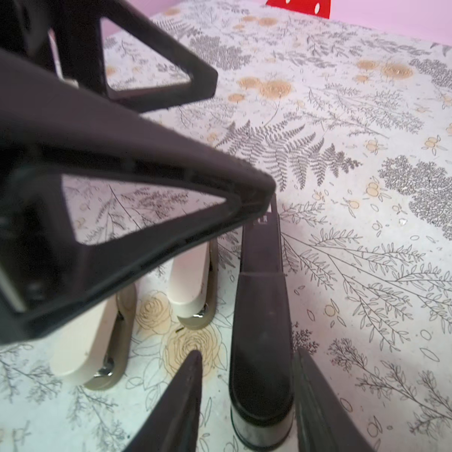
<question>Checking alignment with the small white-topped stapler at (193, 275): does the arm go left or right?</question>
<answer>left</answer>
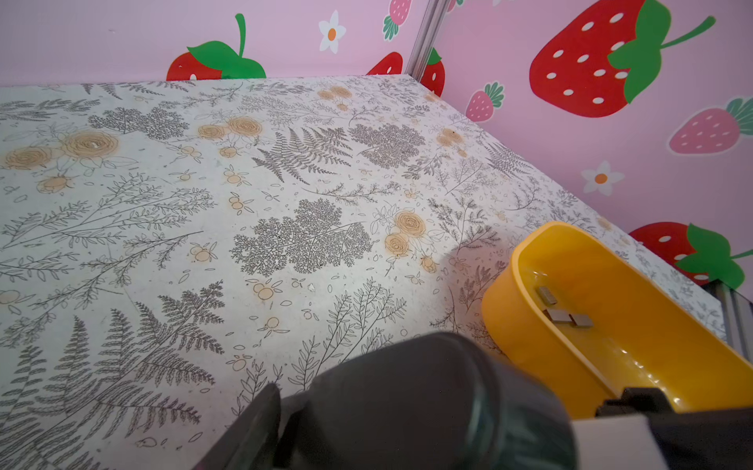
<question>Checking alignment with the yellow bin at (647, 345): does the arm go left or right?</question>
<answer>right</answer>
